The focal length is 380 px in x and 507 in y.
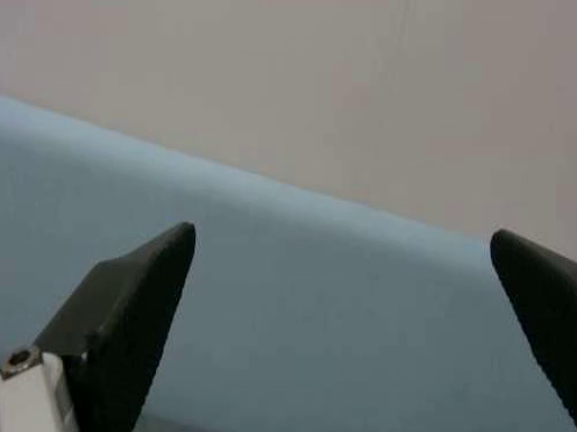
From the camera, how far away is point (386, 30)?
2.264ft

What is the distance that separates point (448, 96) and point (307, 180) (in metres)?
0.292

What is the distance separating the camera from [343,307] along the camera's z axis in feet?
2.241

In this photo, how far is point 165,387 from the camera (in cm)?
74.1

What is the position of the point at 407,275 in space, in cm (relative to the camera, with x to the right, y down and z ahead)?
(21.6, 8.1, 66.8)

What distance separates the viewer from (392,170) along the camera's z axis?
0.731 meters

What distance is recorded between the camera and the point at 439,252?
0.667 m

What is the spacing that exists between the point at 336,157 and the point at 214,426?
1.538 ft

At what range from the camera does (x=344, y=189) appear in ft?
2.435

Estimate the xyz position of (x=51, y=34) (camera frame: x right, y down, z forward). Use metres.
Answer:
(-0.432, -0.249, 0.726)

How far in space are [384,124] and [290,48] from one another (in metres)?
0.206

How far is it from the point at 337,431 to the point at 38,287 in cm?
60.2

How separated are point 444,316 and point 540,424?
26.9cm

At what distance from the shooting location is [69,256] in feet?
2.307

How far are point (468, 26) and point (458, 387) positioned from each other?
509 mm

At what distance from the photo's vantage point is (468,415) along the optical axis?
70.6cm

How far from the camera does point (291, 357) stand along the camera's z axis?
709mm

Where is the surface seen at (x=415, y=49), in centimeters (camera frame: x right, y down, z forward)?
(23.5, -23.0, 69.2)
